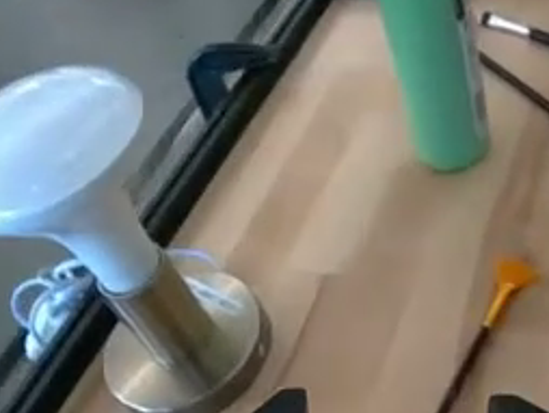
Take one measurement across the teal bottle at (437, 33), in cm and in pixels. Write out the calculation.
Real span ≈ 4.5 cm
Edge pixels: (389, 41), (470, 29)
Span in the image = √((470 - 389)² + (41 - 29)²) = 82 px
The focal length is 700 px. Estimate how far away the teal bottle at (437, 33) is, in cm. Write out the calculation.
Depth = focal length × real span / span in the image = 700 × 4.5 / 82 = 38.4 cm
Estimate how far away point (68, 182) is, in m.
0.273
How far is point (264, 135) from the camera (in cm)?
53.5
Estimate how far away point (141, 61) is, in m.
2.430
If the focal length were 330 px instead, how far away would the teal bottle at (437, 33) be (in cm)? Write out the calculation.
Depth = focal length × real span / span in the image = 330 × 4.5 / 82 = 18.1 cm
